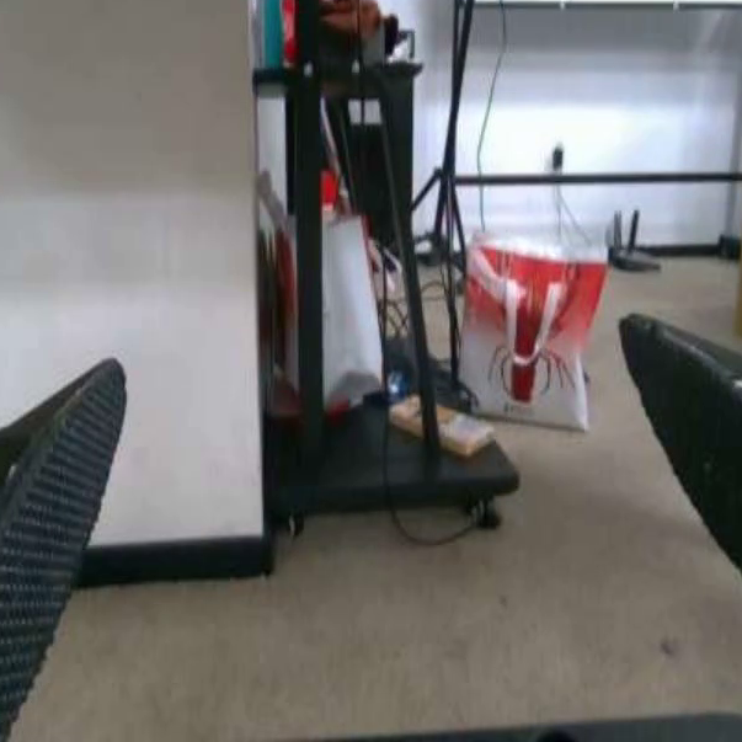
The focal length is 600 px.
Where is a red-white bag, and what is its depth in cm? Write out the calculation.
Pixel: (534, 294)
Endpoints: (463, 324), (587, 338)
Size in pixels = √((587 − 463)² + (338 − 324)²) = 125 px
True size ≈ 25.8 cm
Depth = focal length × true size / size in pixels = 600 × 25.8 / 125 = 123.8 cm
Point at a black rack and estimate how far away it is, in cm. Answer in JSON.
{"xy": [325, 463], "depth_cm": 101.5}
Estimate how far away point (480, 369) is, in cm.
135.8
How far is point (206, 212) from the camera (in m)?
0.800
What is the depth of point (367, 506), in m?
0.976
